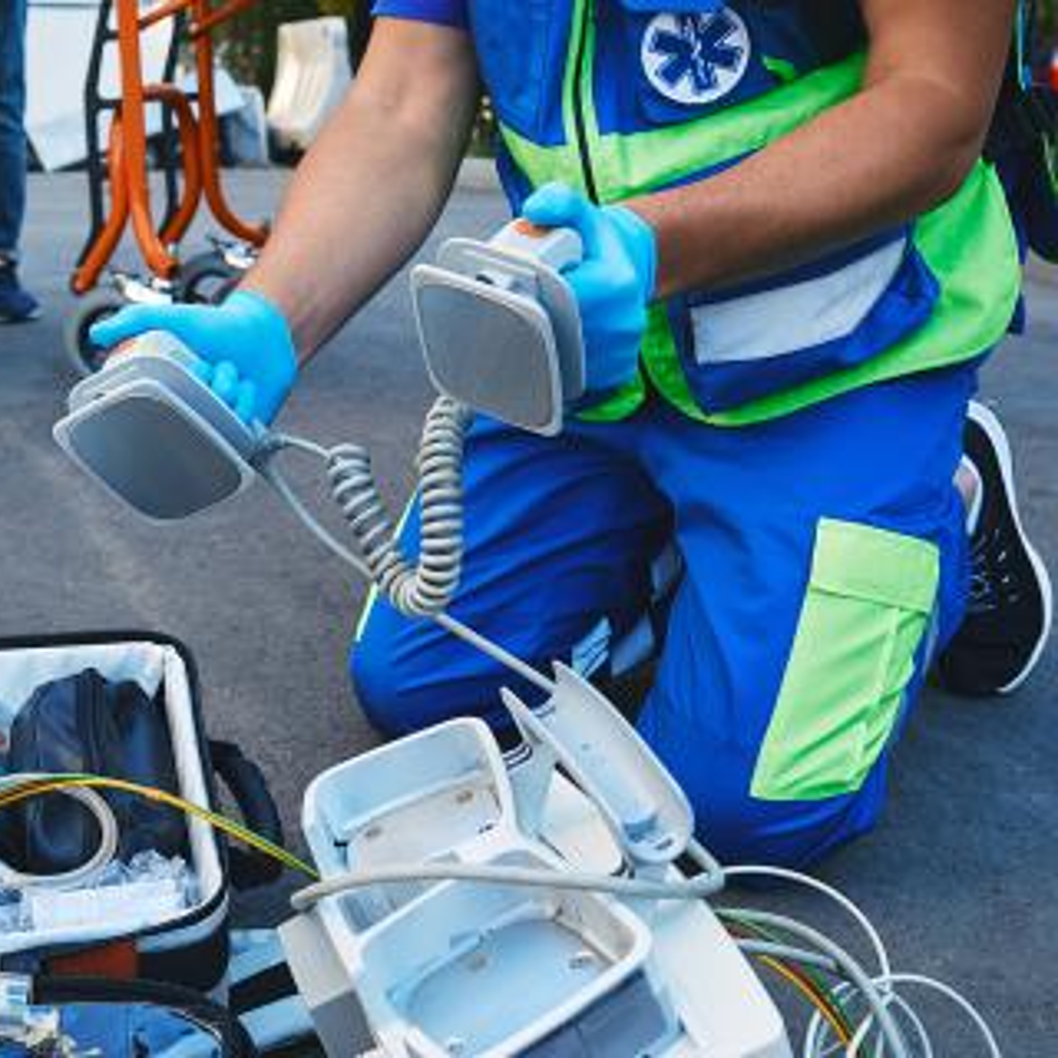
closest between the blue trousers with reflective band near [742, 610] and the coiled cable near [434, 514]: coiled cable
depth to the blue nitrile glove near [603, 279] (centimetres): 161
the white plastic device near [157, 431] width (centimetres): 11
